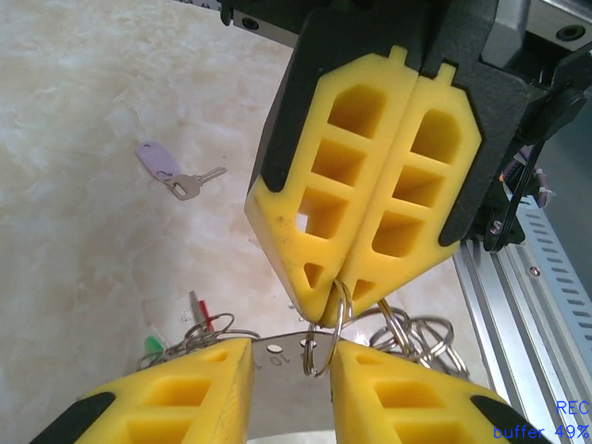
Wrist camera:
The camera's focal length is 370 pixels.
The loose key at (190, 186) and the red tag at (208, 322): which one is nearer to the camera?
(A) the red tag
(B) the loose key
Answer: (A)
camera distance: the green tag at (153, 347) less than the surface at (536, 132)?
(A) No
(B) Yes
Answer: (B)
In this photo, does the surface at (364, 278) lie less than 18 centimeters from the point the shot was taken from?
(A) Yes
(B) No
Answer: (A)
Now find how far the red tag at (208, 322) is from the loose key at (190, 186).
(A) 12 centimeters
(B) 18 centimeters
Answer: (A)
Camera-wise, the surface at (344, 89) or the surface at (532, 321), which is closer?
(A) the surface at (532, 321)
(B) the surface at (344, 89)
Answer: (B)
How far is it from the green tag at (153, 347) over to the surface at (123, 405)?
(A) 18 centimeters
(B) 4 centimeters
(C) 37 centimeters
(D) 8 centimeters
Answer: (A)
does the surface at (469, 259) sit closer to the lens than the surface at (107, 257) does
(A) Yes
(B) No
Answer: (B)
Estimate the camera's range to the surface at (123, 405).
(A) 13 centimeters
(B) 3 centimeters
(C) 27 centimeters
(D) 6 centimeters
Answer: (D)
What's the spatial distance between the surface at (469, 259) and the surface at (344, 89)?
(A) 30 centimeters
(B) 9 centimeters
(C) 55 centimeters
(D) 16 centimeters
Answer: (A)
